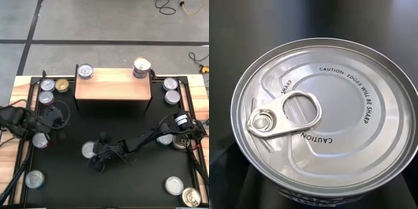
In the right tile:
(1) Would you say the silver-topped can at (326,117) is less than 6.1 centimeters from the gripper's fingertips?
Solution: Yes.
